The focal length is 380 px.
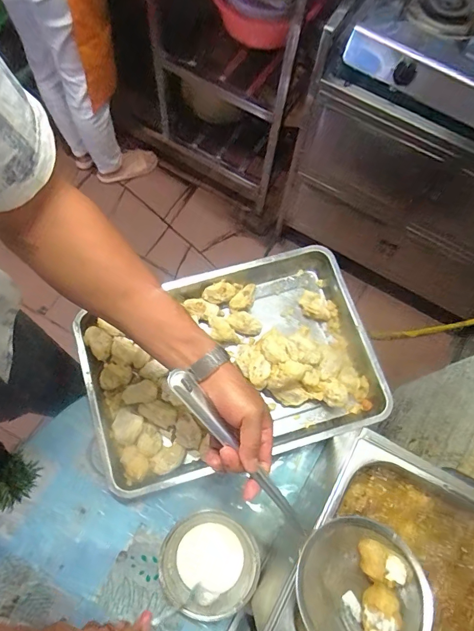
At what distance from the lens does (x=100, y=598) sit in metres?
0.537

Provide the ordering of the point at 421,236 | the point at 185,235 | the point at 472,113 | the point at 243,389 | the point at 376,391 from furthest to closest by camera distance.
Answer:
the point at 185,235
the point at 421,236
the point at 472,113
the point at 376,391
the point at 243,389

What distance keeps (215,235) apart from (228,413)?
134.9cm

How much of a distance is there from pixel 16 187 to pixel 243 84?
50.01 inches

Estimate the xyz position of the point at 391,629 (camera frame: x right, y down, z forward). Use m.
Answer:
(0.162, 0.332, 0.362)

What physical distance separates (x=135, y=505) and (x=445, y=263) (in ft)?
3.603

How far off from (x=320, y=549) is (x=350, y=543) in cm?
4.0

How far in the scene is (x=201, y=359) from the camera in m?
0.404

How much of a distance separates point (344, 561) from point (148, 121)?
1.547 meters

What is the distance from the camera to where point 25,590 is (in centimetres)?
53.6

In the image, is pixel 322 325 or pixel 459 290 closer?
pixel 322 325

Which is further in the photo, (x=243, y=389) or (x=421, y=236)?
(x=421, y=236)

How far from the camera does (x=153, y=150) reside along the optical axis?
1.732 metres

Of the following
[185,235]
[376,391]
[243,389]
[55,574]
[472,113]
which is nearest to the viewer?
[243,389]

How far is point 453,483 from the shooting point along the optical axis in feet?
1.500

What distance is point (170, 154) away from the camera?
1693 mm

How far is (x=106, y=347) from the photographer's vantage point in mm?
666

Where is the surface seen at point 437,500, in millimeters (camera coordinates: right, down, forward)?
(259, 246, 478)

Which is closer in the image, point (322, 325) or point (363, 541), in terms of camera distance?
point (363, 541)

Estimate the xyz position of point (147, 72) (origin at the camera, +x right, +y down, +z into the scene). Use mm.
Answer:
(-297, -753, 1359)

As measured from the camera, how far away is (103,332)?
0.685 m

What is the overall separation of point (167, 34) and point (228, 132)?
37.2 centimetres

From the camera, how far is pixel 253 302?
73.7cm
